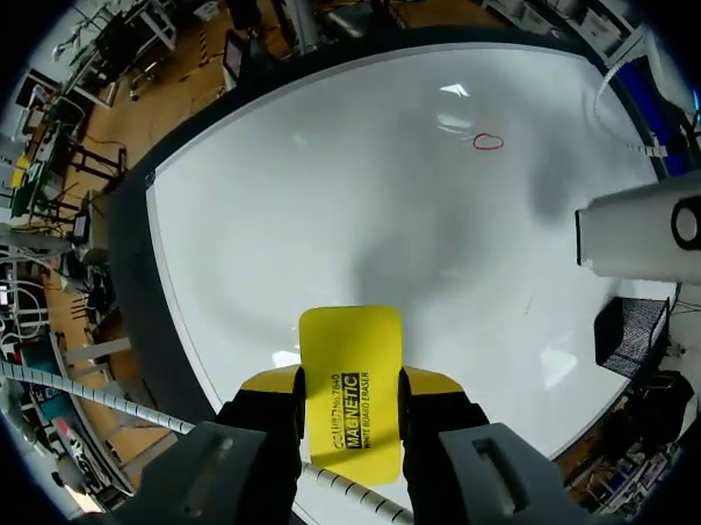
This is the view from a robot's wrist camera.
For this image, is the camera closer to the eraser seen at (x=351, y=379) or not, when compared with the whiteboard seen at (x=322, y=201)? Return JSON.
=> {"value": true}
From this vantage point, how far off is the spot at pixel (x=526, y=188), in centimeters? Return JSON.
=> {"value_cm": 19.1}
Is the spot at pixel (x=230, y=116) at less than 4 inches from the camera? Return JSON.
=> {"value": false}
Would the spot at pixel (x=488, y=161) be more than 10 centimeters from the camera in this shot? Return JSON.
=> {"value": true}
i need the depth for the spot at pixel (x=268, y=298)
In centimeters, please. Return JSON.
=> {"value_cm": 20.6}
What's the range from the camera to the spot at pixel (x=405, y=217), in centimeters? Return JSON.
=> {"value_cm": 20.0}
